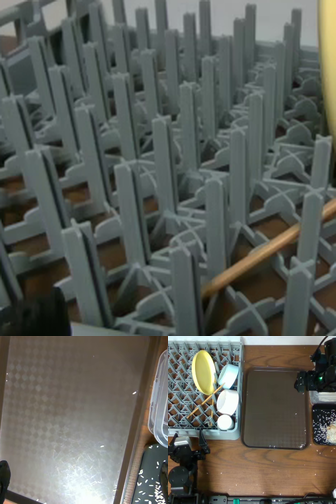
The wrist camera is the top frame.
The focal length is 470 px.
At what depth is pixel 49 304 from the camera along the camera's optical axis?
97mm

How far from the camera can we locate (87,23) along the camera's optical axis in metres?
0.606

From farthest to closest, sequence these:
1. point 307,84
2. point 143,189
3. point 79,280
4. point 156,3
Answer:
point 156,3
point 307,84
point 143,189
point 79,280

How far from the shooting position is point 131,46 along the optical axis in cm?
60.4

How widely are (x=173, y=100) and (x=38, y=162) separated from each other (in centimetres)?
22.3

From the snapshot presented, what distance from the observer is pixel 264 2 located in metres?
0.558

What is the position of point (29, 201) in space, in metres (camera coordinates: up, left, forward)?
(-0.025, 0.102, 0.389)

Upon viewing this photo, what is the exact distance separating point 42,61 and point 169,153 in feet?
0.600

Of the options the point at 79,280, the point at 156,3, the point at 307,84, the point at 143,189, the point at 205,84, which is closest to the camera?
the point at 79,280

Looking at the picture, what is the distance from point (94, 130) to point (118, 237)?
0.076 meters

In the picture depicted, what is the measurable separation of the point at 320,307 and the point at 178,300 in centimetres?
9.2

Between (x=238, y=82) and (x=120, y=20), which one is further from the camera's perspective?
(x=120, y=20)

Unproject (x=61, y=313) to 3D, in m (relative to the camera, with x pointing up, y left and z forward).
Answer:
(-0.029, 0.021, 0.102)

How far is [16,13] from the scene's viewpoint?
19.28 inches

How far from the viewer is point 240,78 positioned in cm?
51.5

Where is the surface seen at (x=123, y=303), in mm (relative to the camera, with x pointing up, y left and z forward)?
(-81, 25, 297)

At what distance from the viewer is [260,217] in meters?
0.341

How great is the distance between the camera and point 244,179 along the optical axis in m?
0.322

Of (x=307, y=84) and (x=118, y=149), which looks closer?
(x=118, y=149)

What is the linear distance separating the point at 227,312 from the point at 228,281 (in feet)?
0.057

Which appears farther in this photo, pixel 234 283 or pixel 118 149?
pixel 118 149

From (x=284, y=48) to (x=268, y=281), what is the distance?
0.284 meters

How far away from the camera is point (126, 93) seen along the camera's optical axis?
1.285ft
